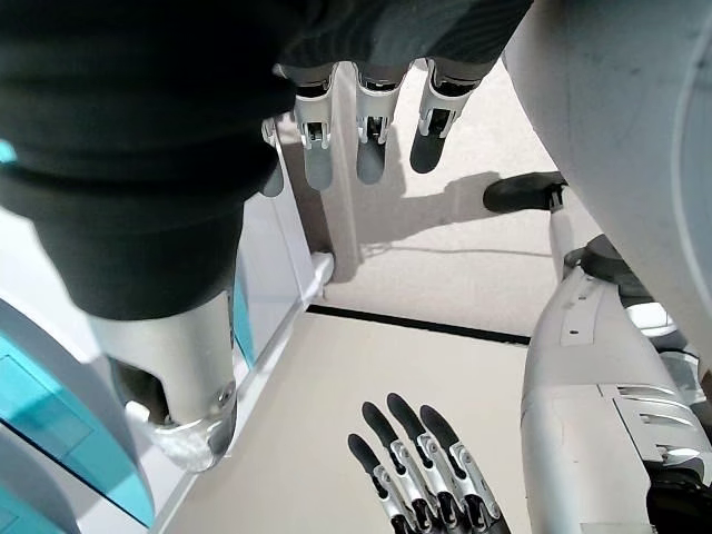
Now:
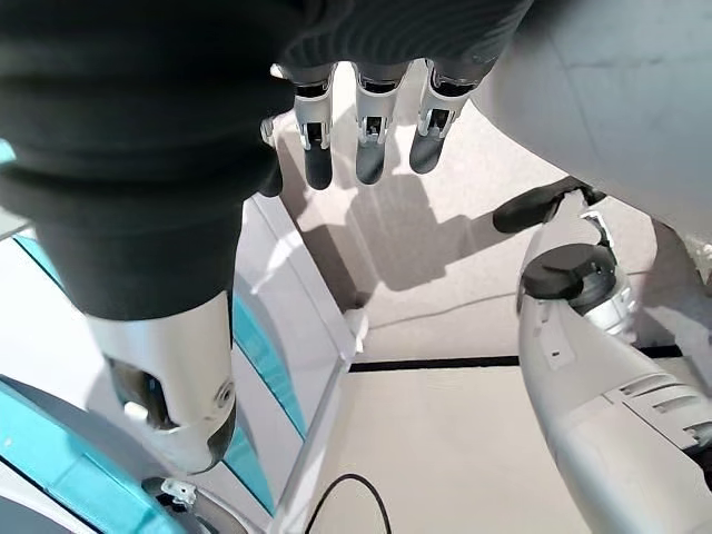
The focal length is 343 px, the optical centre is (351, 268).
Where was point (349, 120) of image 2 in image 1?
hidden
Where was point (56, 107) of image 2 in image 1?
on the gripper
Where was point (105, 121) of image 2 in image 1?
on the gripper
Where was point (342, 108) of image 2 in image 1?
hidden
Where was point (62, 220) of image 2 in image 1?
on the gripper
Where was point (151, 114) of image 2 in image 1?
on the gripper
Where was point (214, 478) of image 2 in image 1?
hidden
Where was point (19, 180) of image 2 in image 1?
on the gripper
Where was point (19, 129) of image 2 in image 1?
on the gripper
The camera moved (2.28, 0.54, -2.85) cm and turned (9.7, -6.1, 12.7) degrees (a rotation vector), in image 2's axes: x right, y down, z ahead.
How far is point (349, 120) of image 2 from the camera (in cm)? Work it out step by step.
Same point in image 1: hidden, so can't triangulate
Depth ~ 74.8 cm
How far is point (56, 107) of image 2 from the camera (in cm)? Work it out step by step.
Same point in image 1: it moves with the camera, so can't triangulate
Depth ~ 4.4 cm
